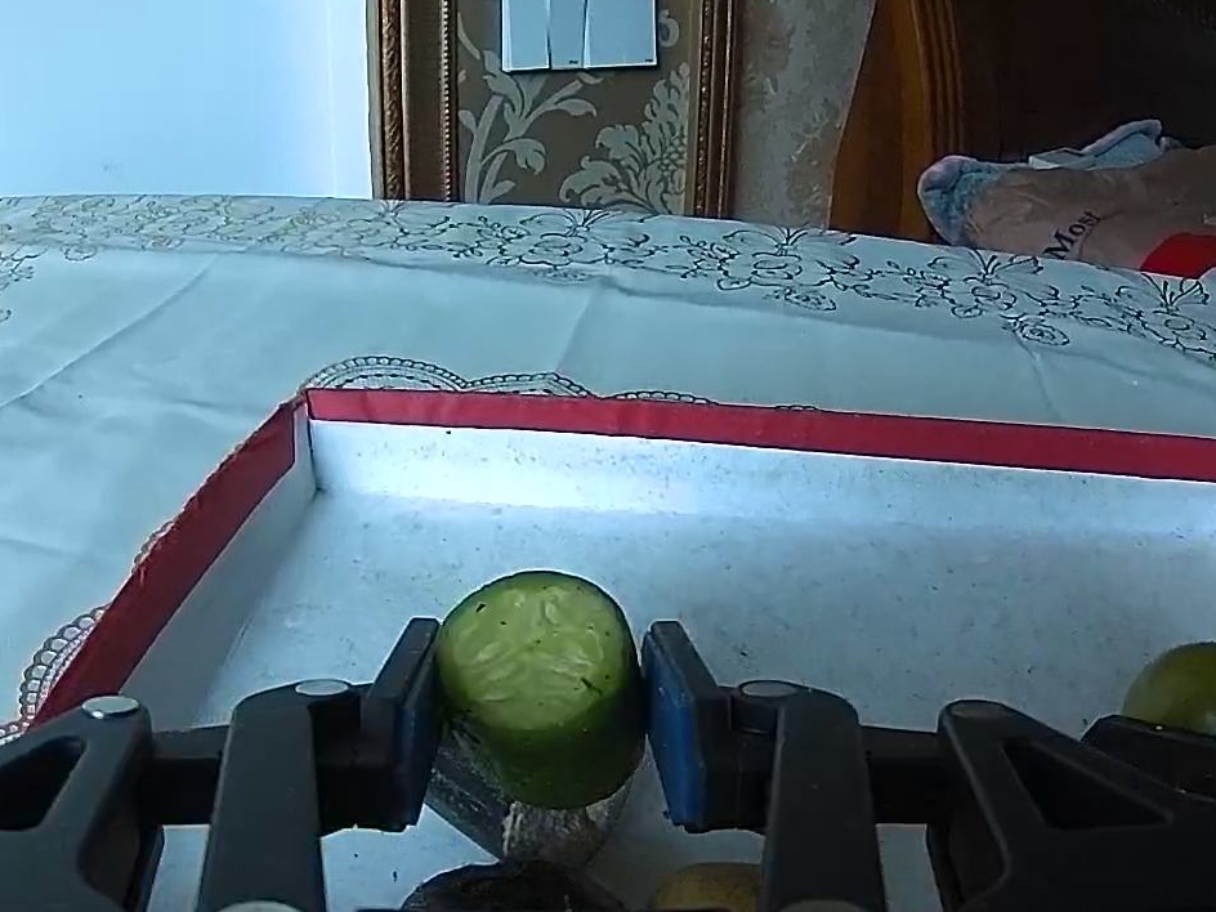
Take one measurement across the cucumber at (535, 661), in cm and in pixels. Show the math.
Physical span ≈ 3.7 cm
Endpoints: (518, 573), (565, 809)
Span in pixels = √((565 - 518)² + (809 - 573)²) = 241 px
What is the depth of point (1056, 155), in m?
1.211
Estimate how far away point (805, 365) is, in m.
0.389
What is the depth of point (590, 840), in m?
0.162
